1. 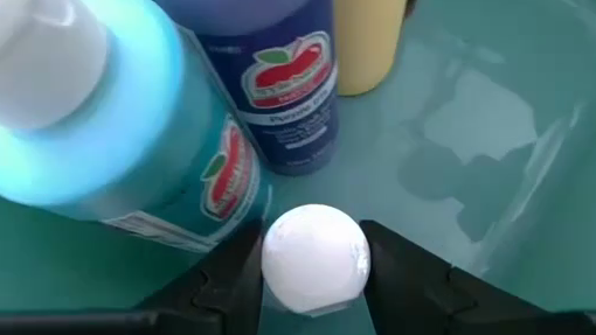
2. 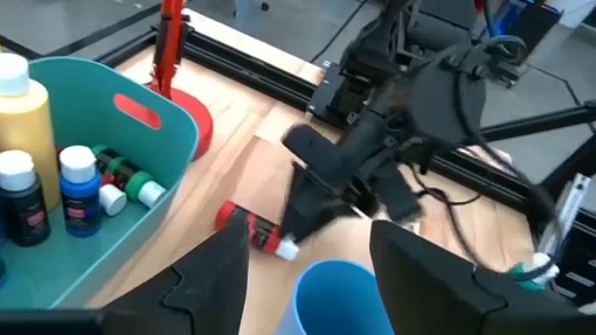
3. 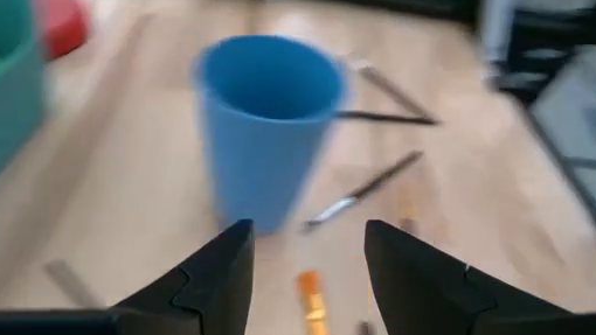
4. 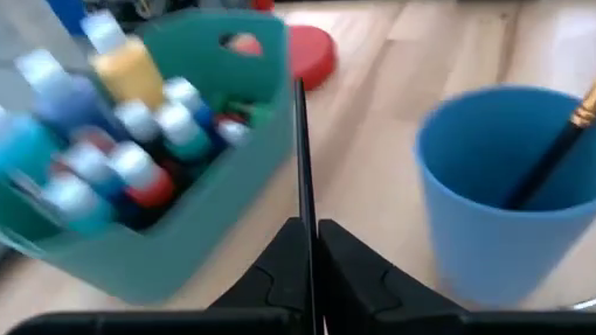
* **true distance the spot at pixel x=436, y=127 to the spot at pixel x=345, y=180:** 15 centimeters
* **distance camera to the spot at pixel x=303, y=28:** 53 centimeters
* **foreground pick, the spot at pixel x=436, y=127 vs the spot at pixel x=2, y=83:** The spot at pixel x=436, y=127
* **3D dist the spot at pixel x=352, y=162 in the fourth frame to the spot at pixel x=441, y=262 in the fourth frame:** 15 centimeters
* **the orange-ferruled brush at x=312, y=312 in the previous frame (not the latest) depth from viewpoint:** 25 centimeters
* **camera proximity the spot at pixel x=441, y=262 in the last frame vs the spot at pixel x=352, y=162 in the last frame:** The spot at pixel x=441, y=262 in the last frame
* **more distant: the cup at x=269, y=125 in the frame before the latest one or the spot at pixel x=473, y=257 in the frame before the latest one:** The spot at pixel x=473, y=257 in the frame before the latest one
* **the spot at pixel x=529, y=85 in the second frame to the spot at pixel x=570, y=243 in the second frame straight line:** 387 centimeters
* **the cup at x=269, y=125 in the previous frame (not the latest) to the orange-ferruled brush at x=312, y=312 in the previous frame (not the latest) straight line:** 13 centimeters
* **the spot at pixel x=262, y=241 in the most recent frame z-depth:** 33 centimeters
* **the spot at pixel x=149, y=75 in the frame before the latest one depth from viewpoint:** 39 centimeters
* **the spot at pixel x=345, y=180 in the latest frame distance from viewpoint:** 36 centimeters
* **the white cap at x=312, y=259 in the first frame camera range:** 9 centimeters
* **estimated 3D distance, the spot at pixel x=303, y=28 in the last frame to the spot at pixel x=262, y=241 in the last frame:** 33 centimeters
